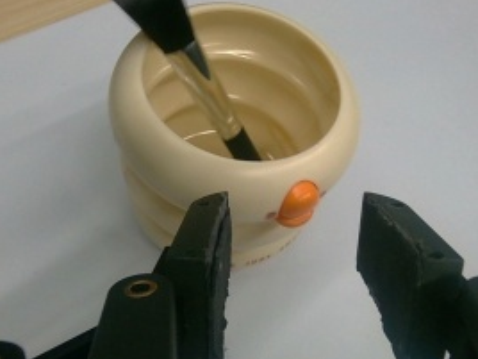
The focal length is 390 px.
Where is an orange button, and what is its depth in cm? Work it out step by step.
Location: (298, 202)
Edges: (287, 226), (311, 180)
Size in the image = √((311 - 287)² + (226 - 180)²) = 52 px
Physical size ≈ 2.0 cm
Depth = focal length · physical size / size in the image = 390 · 2.0 / 52 = 15.0 cm
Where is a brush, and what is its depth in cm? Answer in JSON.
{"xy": [191, 66], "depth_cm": 15.6}
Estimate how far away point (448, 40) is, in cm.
34.6
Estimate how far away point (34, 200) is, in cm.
21.2
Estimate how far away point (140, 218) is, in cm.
19.9
